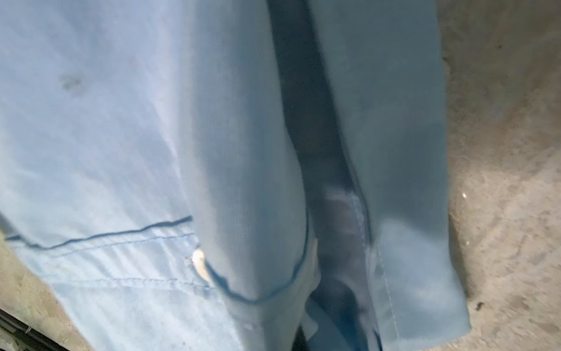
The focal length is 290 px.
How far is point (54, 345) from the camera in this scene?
42.9cm

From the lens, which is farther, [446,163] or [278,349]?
[446,163]

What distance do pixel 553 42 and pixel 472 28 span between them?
0.070 feet

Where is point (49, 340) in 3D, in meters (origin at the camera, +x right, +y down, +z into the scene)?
(-0.345, 0.229, 0.434)

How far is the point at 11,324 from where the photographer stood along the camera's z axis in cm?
47.8

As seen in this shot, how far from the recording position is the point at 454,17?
9.0 cm

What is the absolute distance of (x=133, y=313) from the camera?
0.118 meters

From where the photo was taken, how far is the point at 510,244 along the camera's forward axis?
0.111 m

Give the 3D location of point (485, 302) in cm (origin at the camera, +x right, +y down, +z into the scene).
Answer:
(8.5, 4.9, 12.5)

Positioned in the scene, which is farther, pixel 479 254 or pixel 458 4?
pixel 479 254

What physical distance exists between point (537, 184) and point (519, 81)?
3.4 centimetres

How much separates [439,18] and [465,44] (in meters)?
0.011

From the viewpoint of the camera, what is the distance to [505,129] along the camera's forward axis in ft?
0.318

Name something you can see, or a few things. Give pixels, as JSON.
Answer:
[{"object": "blue cloth", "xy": [73, 64]}]

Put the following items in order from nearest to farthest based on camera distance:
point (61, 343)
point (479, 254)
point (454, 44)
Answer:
point (454, 44), point (479, 254), point (61, 343)

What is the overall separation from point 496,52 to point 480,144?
2.9cm

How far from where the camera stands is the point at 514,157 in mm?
99

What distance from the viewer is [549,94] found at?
0.089 metres
